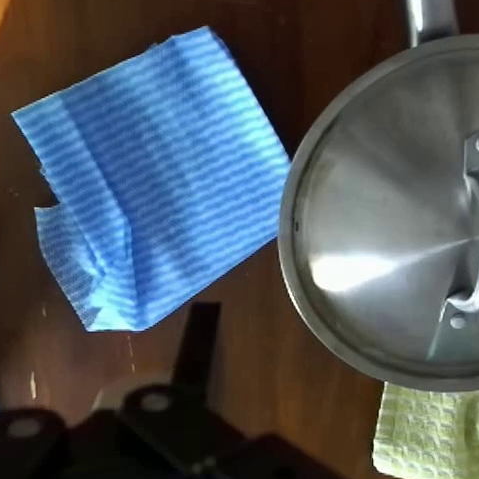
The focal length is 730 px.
Input: I'm curious, is the blue cloth at (165, 183) wider than 6.8 centimetres? Reply YES or NO.
Output: YES
Input: From the viewpoint of the camera, is the silver lid to the right or left of the blue cloth at (165, 183)?
Output: Right
